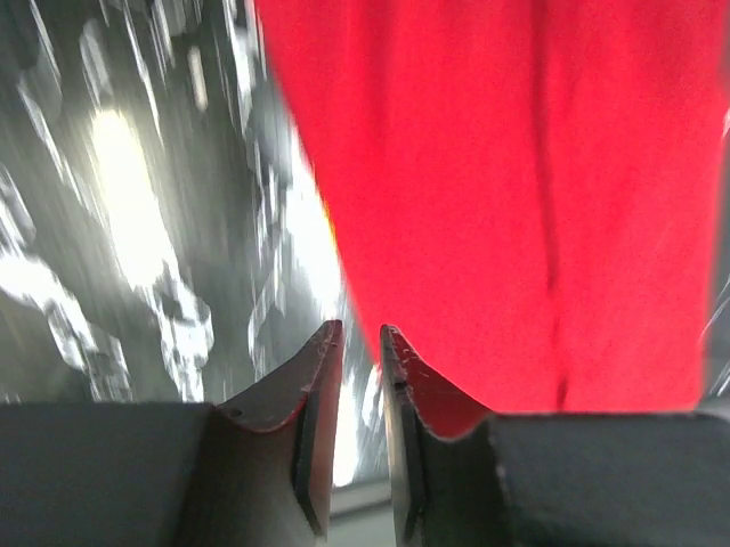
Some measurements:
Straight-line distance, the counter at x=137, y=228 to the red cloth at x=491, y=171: 18.1 centimeters.
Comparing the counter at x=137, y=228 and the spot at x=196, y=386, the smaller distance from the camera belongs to the counter at x=137, y=228.
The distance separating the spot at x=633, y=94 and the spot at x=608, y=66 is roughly 2.5 centimeters.
